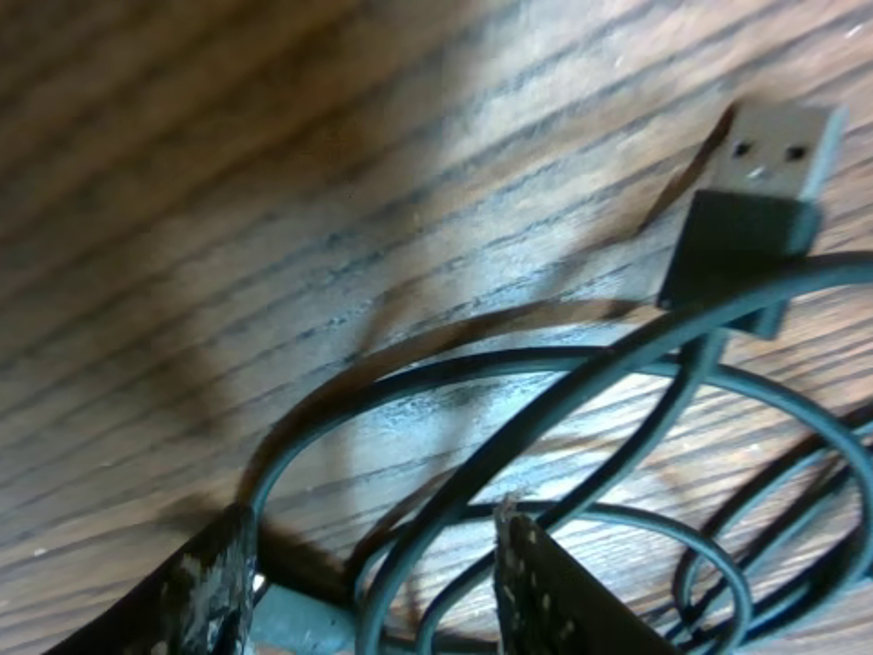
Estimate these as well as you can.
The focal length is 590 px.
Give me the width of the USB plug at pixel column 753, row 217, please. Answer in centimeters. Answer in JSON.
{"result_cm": 1.7}
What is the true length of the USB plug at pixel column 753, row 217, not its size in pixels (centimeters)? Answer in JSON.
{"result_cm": 2.8}
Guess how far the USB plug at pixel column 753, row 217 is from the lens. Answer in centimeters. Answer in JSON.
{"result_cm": 8.4}
